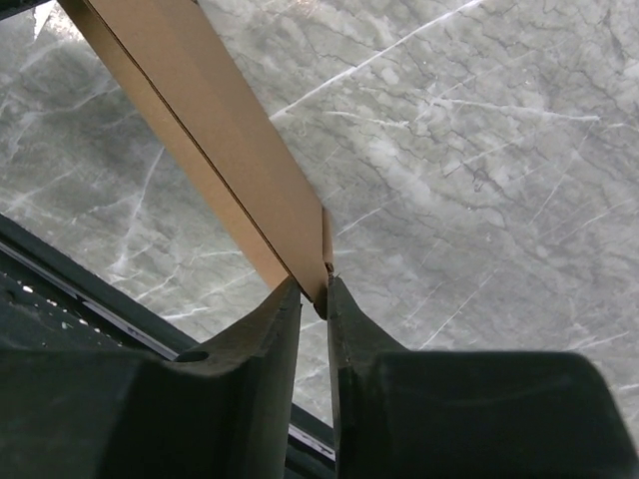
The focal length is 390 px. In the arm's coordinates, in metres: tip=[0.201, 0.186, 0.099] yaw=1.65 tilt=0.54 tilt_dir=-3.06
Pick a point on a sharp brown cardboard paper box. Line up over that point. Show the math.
Sharp brown cardboard paper box: at (161, 47)
Going straight down, the gripper lands at: (312, 285)
Gap right in the image ≈ -0.047 m
Gap up in the image ≈ 0.083 m
Image right, in the arm's axes = (cos(yaw), sin(yaw)) = (cos(1.65), sin(1.65)) = (-0.079, 0.997)
Image up, in the arm's axes = (-sin(yaw), cos(yaw)) = (-0.997, -0.079)
Move = gap right · image right + gap up · image up = -0.047 · (-0.079, 0.997) + 0.083 · (-0.997, -0.079) = (-0.079, -0.053) m
Target = tip + move = (0.201, 0.186) + (-0.079, -0.053) = (0.122, 0.133) m
Distance to move = √((-0.079)² + (-0.053)²) = 0.095 m
Lined up before moving (within 0.02 m)? 0.095 ≥ 0.02, so no
